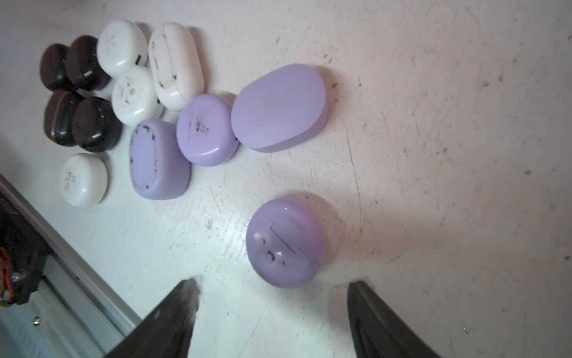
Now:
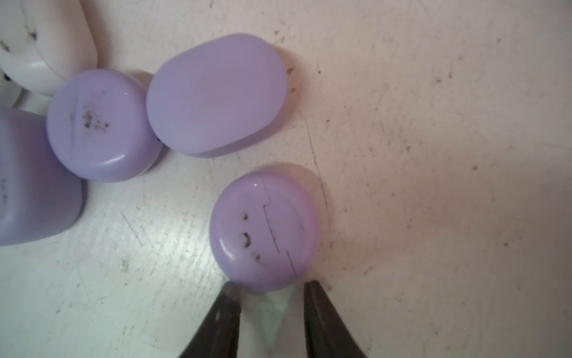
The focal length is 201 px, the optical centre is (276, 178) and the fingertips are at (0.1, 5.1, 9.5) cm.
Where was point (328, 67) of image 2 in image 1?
[368, 80]
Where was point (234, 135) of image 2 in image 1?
[285, 136]
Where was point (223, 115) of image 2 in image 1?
[278, 122]
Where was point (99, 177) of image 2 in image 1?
[200, 163]
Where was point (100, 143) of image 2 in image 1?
[203, 141]
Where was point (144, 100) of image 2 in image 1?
[230, 112]
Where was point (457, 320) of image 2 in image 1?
[494, 325]
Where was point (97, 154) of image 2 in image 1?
[201, 148]
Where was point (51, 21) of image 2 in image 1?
[183, 68]
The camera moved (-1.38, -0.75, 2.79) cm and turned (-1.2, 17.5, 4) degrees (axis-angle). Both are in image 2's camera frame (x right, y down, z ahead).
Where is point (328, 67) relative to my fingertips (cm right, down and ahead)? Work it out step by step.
In image 1: (368, 80)
Lens distortion: small
Corrected for the turn = (368, 80) rotated by (1.2, -17.5, -4) degrees = (295, 79)
Disparity in x = 295 − 328 = -33 px
Pixels from centre = 295 − 276 = 19 px
Depth = (focal length × move right − pixels from centre × move ahead) / disparity = (201 × (-1.38) − 19 × 2.79) / (-33) = (-277.38 − 53.01) / (-33) = -330.39 / (-33) = 10.0 cm
Right of the camera ≈ 2.6 cm
Down from the camera ≈ -5.2 cm
Offset = (right, down, depth) − fingertips = (2.6, -5.2, 10.0) − (0.1, 5.1, 9.5) = (2.5, -10.3, 0.5) cm
Between the fingers? no
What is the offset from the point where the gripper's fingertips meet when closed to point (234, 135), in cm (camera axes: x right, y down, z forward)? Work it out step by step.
In image 1: (285, 136)
Lens distortion: small
Corrected for the turn = (285, 136) rotated by (1.2, -17.5, -4) degrees = (219, 132)
Disparity in x = 219 − 234 = -15 px
Pixels from centre = 219 − 276 = -57 px
Depth = (focal length × move right − pixels from centre × move ahead) / disparity = (201 × (-1.38) − (-57) × 2.79) / (-15) = (-277.38 − (-159.03)) / (-15) = -118.35 / (-15) = 7.9 cm
Right of the camera = (x − centre x) × depth / focal length = (234 − 276) × 7.9 / 201 = -1.7 cm
Down from the camera = (y − centre y) × depth / focal length = (135 − 178) × 7.9 / 201 = -1.7 cm
Offset = (right, down, depth) − fingertips = (-1.7, -1.7, 7.9) − (0.1, 5.1, 9.5) = (-1.8, -6.8, -1.6) cm
Between the fingers? no
